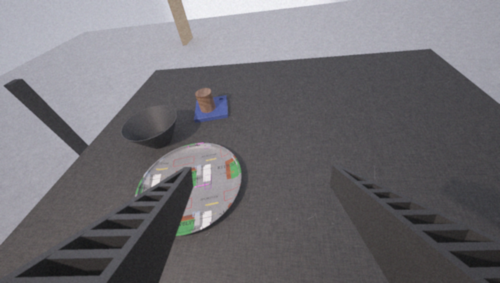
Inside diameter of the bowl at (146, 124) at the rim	9 centimetres
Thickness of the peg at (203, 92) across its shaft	3 centimetres
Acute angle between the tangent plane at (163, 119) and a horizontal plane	60°
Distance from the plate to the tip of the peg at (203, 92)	4 centimetres
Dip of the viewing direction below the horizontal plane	45°
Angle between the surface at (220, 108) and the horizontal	0°
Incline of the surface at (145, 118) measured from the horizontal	61°
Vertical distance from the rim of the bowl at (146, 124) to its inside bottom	4 centimetres
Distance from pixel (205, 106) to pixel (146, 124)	11 centimetres
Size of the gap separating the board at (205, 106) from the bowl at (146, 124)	4 centimetres
